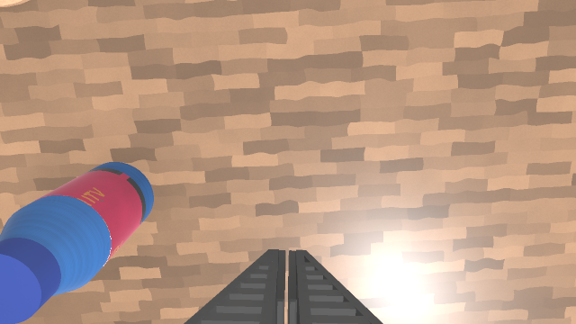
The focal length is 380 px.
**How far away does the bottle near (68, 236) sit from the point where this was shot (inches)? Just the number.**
6.3

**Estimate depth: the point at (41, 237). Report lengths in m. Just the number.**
0.155

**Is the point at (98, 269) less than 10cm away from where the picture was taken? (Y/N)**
N

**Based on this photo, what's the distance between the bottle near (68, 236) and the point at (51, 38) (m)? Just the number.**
0.125

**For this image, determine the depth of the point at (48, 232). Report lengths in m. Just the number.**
0.157

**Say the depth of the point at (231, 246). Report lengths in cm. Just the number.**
25.3

